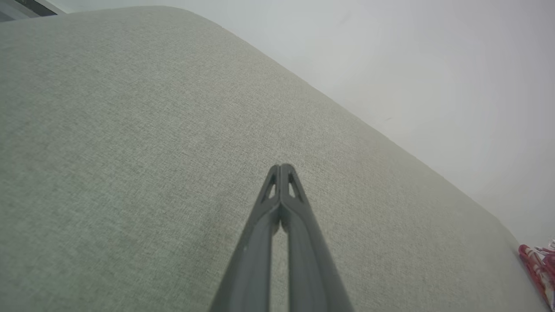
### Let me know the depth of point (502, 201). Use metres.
0.710 meters.

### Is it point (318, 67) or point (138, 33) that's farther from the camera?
Point (318, 67).

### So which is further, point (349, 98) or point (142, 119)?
Point (349, 98).

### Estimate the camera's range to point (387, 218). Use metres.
0.250 meters.

